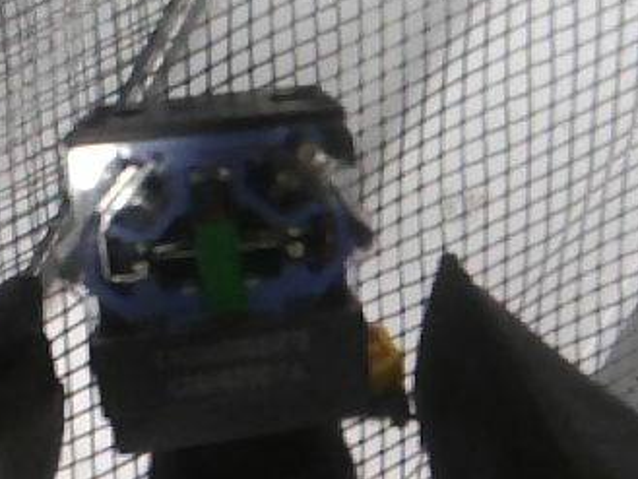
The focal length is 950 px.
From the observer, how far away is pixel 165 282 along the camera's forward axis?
11.3 cm

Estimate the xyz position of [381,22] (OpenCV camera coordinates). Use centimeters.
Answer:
(1.5, -5.2, 22.6)

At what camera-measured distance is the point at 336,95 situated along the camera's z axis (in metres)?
0.229

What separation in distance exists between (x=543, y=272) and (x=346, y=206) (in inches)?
5.42

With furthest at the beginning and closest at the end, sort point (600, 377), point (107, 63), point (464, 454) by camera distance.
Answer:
point (600, 377), point (107, 63), point (464, 454)

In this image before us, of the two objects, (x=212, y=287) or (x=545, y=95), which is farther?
(x=545, y=95)

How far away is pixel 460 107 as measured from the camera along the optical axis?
0.232 metres

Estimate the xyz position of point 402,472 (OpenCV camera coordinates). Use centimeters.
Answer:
(2.1, 5.8, 25.1)

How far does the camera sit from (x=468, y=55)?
9.04 inches

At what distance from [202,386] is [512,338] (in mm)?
37

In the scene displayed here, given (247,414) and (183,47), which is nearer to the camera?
(247,414)

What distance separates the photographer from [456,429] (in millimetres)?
112

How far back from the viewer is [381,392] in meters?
0.126

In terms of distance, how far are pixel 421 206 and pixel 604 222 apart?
0.146 feet

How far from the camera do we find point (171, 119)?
113 mm

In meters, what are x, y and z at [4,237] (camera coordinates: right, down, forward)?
(-0.076, 0.000, 0.229)

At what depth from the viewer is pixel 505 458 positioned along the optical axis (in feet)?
0.324

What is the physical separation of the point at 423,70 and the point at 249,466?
5.15 inches

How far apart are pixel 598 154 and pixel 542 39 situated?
1.23 inches

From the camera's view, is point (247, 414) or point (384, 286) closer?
point (247, 414)

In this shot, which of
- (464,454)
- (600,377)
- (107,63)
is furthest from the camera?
(600,377)

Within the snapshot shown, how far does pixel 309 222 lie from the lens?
0.114 m
